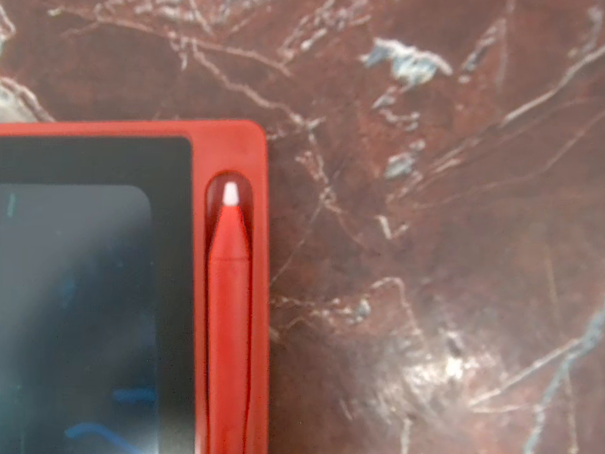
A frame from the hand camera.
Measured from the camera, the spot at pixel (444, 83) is 3.6 inches away.
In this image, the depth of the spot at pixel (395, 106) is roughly 3.6 inches.
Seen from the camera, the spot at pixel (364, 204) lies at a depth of 3.7 inches.
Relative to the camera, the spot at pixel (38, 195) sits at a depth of 3.3 inches.
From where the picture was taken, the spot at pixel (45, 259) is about 3.4 inches away.
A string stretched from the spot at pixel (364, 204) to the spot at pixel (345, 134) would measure 0.5 inches.
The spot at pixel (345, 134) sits 3.6 inches from the camera.
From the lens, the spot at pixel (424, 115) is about 3.6 inches away.
